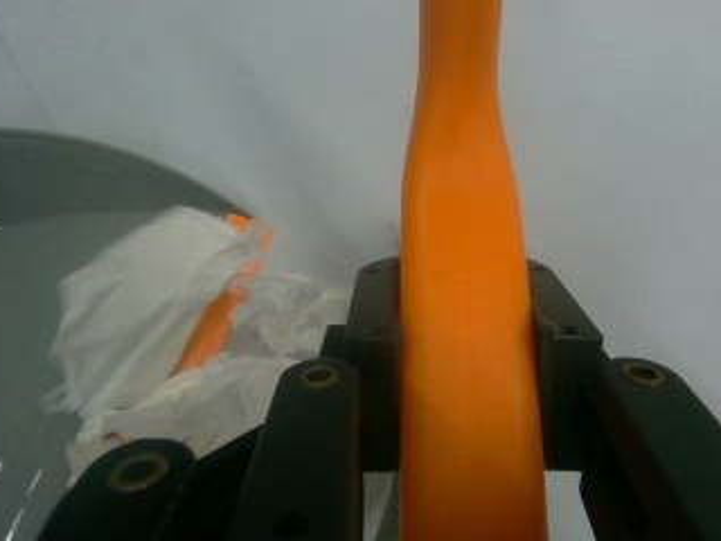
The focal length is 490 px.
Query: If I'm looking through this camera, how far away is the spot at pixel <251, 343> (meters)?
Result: 0.168 m
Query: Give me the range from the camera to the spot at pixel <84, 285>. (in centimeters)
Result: 17.8 cm
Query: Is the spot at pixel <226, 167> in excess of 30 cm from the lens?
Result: no
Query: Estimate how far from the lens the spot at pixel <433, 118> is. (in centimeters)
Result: 10.0 cm
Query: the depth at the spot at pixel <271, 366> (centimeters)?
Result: 15.9 cm
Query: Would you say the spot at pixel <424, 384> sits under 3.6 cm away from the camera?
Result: no
